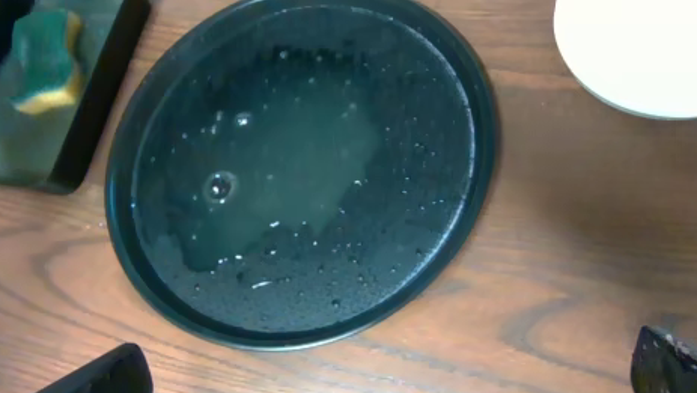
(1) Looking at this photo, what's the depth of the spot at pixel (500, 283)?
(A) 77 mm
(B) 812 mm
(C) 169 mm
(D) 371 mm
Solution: (D)
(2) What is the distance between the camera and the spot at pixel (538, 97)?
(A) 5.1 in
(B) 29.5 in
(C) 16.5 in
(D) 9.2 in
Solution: (C)
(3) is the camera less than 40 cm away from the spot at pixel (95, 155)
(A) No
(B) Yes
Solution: (A)
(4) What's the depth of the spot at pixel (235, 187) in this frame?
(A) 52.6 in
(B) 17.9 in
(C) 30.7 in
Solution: (B)
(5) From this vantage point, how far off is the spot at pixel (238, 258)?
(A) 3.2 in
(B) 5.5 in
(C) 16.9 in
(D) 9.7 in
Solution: (C)
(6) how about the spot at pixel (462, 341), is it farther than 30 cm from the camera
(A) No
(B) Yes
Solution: (B)
